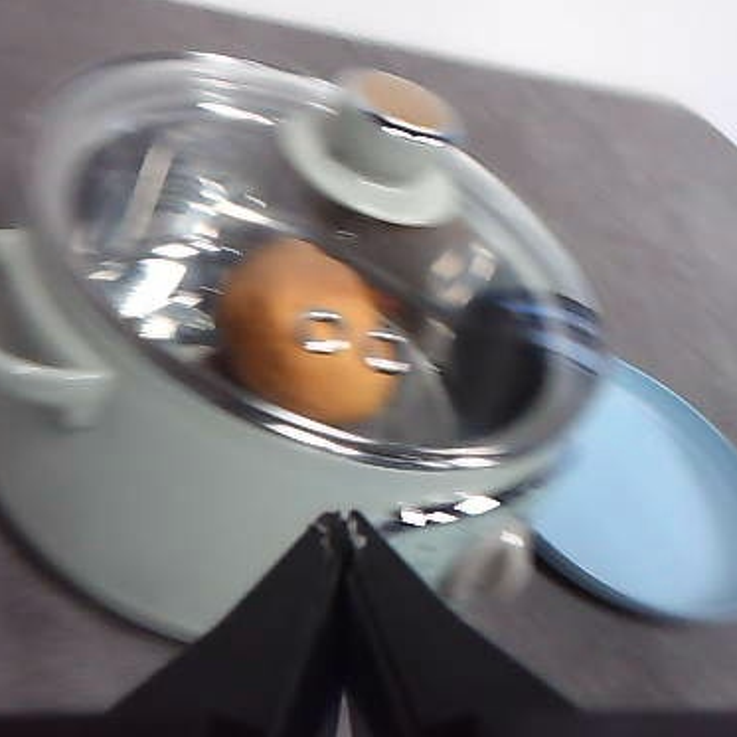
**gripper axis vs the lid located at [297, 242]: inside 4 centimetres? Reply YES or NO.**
YES.

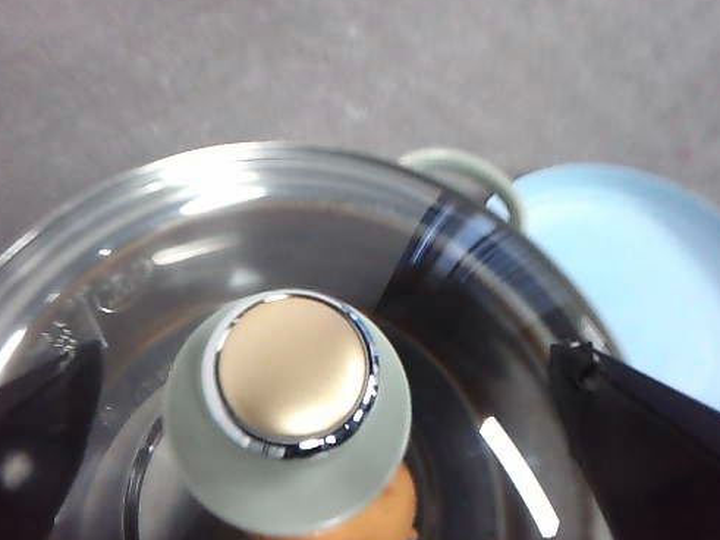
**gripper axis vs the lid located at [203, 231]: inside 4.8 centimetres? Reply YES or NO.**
NO.

